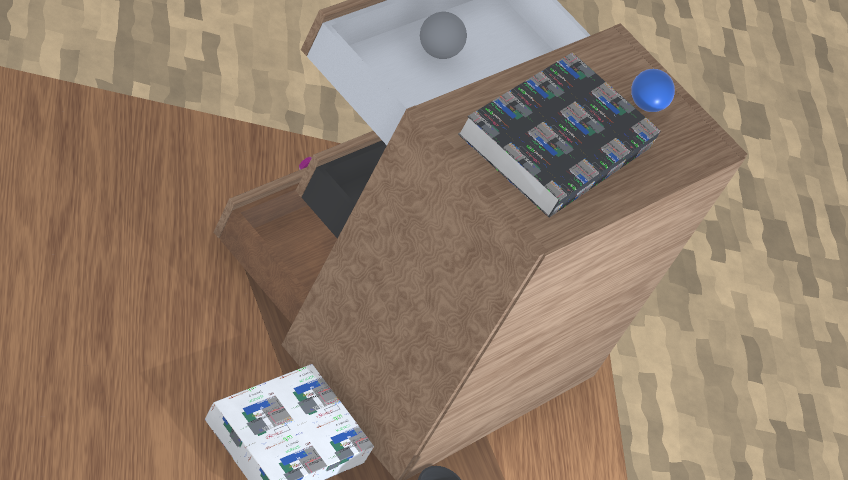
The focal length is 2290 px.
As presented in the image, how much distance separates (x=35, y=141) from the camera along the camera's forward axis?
10.671 ft

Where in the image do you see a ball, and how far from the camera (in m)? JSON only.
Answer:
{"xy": [443, 35], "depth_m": 3.025}

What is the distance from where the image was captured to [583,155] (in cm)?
285.7

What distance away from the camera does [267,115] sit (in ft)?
15.654

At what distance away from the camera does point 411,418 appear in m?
3.028

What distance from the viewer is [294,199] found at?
10.803 feet

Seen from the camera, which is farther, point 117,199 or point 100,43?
point 100,43

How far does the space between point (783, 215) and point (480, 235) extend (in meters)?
2.478

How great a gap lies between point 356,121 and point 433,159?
203.6 centimetres

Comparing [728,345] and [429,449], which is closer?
[429,449]

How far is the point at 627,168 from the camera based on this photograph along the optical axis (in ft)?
9.596

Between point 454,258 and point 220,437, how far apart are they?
41.7cm

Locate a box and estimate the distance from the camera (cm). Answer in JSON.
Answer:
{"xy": [289, 429], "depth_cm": 302.8}

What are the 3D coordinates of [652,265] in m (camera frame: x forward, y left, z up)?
(3.119, -0.311, -0.035)

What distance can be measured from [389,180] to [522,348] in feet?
0.960

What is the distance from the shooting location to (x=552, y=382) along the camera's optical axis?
323.1cm

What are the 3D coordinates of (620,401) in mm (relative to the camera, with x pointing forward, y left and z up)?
(4612, -396, -325)

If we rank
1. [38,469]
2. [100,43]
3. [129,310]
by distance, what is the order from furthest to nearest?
1. [100,43]
2. [129,310]
3. [38,469]

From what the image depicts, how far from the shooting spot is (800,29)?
5.679 m
